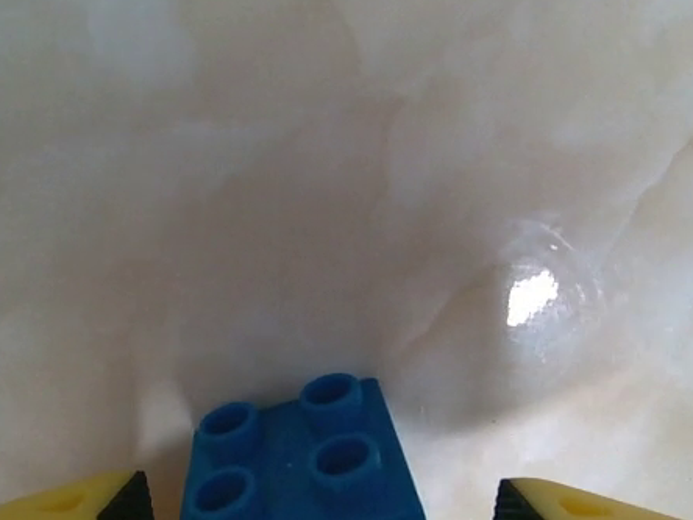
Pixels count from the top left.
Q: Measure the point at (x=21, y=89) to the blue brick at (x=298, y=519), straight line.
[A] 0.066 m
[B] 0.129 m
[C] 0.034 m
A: A
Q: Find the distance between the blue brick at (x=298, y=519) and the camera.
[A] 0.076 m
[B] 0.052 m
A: A
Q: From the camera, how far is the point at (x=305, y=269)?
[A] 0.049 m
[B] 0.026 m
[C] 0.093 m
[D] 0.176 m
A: C
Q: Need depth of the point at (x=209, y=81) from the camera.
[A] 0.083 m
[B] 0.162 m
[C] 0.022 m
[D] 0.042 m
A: A
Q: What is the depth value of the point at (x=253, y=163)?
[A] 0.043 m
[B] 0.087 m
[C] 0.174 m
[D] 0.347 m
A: B
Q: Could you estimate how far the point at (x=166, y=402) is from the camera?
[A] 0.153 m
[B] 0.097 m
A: B
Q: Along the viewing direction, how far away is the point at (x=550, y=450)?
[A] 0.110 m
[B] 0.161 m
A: A
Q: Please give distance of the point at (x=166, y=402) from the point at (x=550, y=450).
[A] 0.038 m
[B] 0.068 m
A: B
